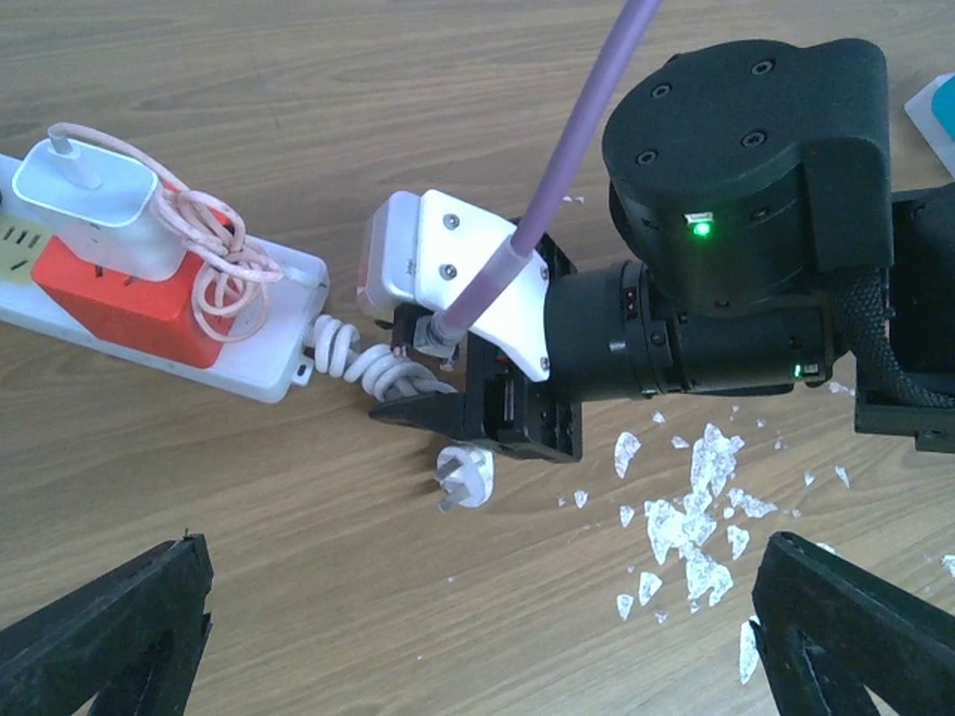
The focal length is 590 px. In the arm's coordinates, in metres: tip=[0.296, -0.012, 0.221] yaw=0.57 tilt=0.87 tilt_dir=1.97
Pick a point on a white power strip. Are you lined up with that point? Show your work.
White power strip: pixel (260, 366)
Spot straight below the gripper: (399, 602)
Error right in the image: about -0.074 m
Error up in the image: about 0.108 m
Image right, in the arm's axes = (cos(yaw), sin(yaw)) = (cos(0.57), sin(0.57)) = (0.842, 0.540)
Image up, in the arm's axes = (-sin(yaw), cos(yaw)) = (-0.540, 0.842)
Move = error right * image right + error up * image up = -0.074 * (0.842, 0.540) + 0.108 * (-0.540, 0.842) = (-0.121, 0.051) m
New position = tip + move = (0.296, -0.012) + (-0.121, 0.051) = (0.175, 0.039) m
Distance to move = sqrt((-0.121)^2 + 0.051^2) = 0.131 m
Lined up (within 0.02 m)? 0.131 >= 0.02, so no
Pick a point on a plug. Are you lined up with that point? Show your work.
Plug: pixel (466, 466)
Spot straight below the gripper: (399, 602)
Error right in the image: about 0.030 m
Error up in the image: about 0.063 m
Image right, in the arm's axes = (cos(yaw), sin(yaw)) = (cos(0.57), sin(0.57)) = (0.842, 0.540)
Image up, in the arm's axes = (-sin(yaw), cos(yaw)) = (-0.540, 0.842)
Move = error right * image right + error up * image up = 0.030 * (0.842, 0.540) + 0.063 * (-0.540, 0.842) = (-0.009, 0.069) m
New position = tip + move = (0.296, -0.012) + (-0.009, 0.069) = (0.287, 0.057) m
Distance to move = sqrt((-0.009)^2 + 0.069^2) = 0.070 m
Lined up (within 0.02 m)? 0.070 >= 0.02, so no
